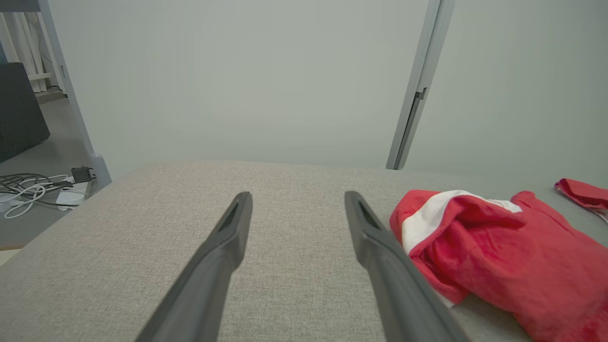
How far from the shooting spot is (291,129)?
714 mm

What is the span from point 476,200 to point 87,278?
0.37 meters

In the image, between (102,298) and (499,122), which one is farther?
(499,122)

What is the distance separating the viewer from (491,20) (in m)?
0.58

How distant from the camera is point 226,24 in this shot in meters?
0.57

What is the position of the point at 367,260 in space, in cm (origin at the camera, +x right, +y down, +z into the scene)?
(2.1, 2.6, 7.9)

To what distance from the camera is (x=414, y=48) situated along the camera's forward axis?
61.2 centimetres

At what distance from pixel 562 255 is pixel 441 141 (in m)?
0.64

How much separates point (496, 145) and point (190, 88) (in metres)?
0.97

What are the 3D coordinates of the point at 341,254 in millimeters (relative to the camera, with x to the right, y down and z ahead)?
(41, 78, 253)

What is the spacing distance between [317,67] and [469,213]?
55.8 centimetres

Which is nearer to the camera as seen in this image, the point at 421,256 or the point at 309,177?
the point at 421,256

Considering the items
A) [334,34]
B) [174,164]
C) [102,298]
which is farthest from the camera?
[334,34]

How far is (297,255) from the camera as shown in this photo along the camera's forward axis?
24.9 centimetres

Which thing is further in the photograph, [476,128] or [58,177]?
[58,177]

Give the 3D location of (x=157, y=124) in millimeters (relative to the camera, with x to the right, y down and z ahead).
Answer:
(-444, -177, 695)

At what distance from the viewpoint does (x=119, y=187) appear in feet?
1.22

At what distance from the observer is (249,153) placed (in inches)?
29.45

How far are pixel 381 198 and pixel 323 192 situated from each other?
8.9 cm

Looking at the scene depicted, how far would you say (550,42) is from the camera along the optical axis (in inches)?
23.35

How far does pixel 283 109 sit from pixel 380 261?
0.67m

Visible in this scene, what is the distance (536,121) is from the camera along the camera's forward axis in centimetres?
70.6

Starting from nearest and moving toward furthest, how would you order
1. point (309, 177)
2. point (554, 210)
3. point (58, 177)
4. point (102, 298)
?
point (102, 298) → point (554, 210) → point (309, 177) → point (58, 177)
